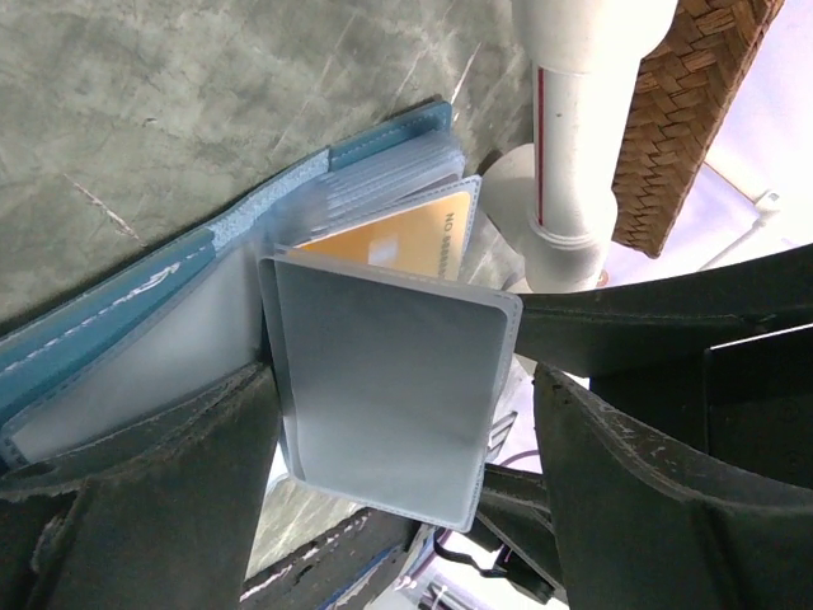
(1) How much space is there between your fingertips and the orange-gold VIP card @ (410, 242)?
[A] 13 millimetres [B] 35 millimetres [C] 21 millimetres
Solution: [B] 35 millimetres
